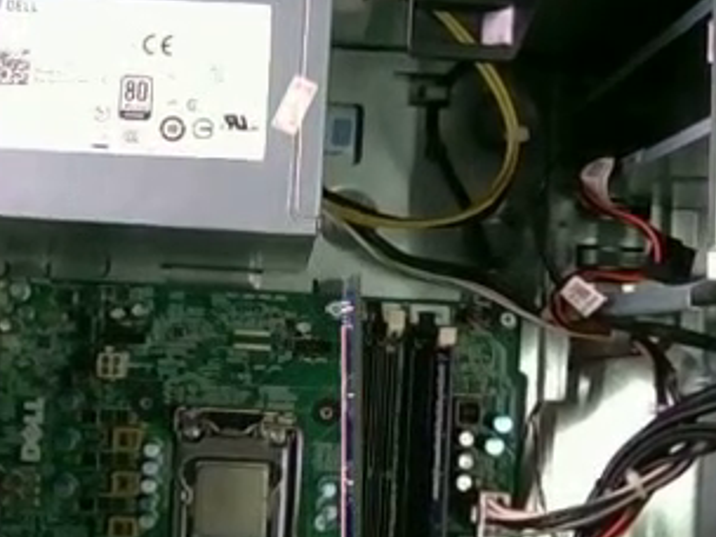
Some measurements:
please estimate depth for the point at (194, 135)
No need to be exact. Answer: Roughly 25 centimeters.
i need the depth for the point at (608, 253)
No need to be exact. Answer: Roughly 39 centimeters.
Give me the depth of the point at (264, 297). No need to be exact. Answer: Roughly 39 centimeters.
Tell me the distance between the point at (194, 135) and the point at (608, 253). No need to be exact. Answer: Roughly 20 centimeters.
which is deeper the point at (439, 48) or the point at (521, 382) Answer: The point at (521, 382).
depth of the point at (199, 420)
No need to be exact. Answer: Roughly 38 centimeters.
